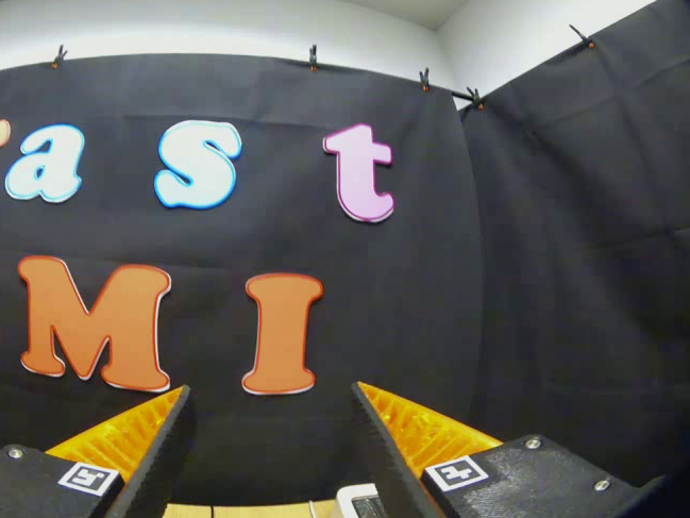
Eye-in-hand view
I need to know: is the surface at column 206, row 298 over 10 in from the camera?
A) No
B) Yes
B
Of the surface at column 115, row 306 and the surface at column 30, row 36, is the latter farther from the camera?
A) No
B) Yes
B
dist the surface at column 284, row 98 to the surface at column 115, row 306?
A) 23.1 in
B) 11.7 in
A
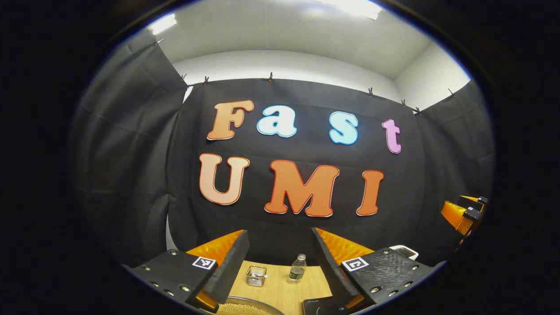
I need to know: is the surface at column 342, row 104 over 17 in from the camera?
A) No
B) Yes
B
Of the surface at column 360, row 164 and the surface at column 178, row 161, is the latter farther from the camera?
A) No
B) Yes
B
dist the surface at column 178, row 161 to the surface at column 189, row 231?
A) 2.7 in
B) 18.7 in
C) 9.8 in
D) 5.2 in
B
